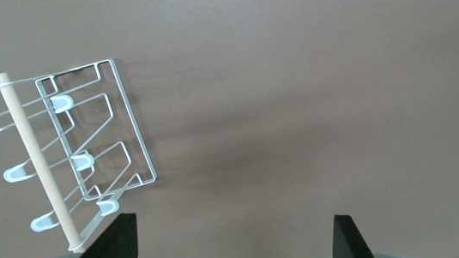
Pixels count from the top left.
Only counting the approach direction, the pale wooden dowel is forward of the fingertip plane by 9 inches.
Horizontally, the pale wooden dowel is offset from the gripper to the left.
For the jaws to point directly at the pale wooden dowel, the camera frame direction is up.
